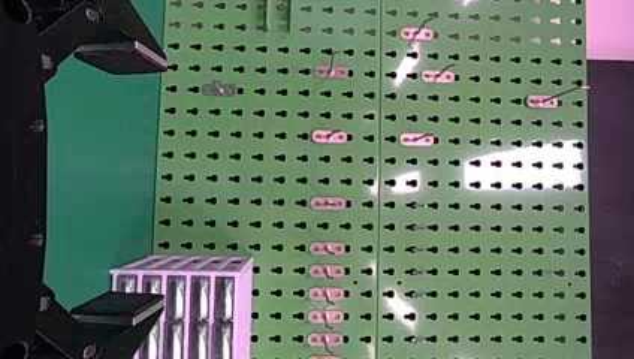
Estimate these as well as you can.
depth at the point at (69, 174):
446 mm
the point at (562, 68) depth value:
742 mm
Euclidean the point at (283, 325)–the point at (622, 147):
933 mm
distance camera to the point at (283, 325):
692 mm
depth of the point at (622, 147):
801 mm
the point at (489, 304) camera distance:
711 mm
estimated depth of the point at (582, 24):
750 mm
